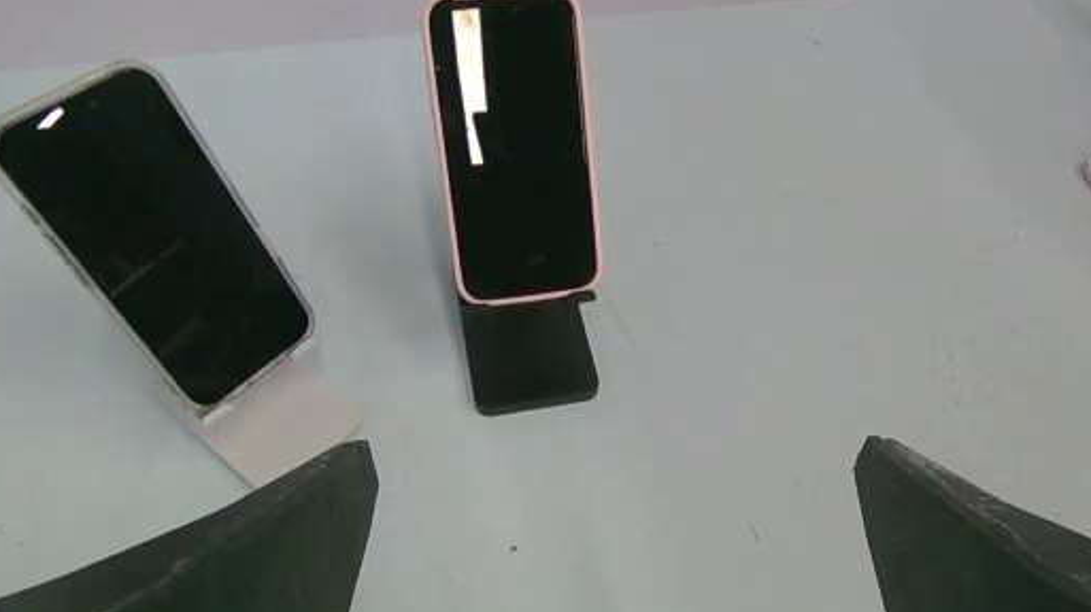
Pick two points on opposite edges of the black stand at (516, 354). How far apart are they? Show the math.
Physical size: about 6.9 cm
Opposite edges: (468, 357), (589, 351)
Apparent size = sqrt((589 - 468)^2 + (357 - 351)^2) = 121 px
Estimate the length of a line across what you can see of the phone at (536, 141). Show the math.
Physical size: about 7.1 cm
Opposite edges: (442, 152), (588, 136)
Apparent size = sqrt((588 - 442)^2 + (152 - 136)^2) = 147 px
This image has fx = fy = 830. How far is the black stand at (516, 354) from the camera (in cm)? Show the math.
Depth = focal length * physical size / apparent size = 830 * 6.9 / 121 = 47.3 cm
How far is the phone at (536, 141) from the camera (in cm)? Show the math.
Depth = focal length * physical size / apparent size = 830 * 7.1 / 147 = 40.1 cm
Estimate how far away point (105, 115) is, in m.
0.340
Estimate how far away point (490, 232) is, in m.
0.415
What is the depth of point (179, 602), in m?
0.085
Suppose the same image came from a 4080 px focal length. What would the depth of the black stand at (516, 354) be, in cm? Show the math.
Depth = focal length * physical size / apparent size = 4080 * 6.9 / 121 = 232.7 cm
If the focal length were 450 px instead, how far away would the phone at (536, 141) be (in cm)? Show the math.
Depth = focal length * physical size / apparent size = 450 * 7.1 / 147 = 21.7 cm
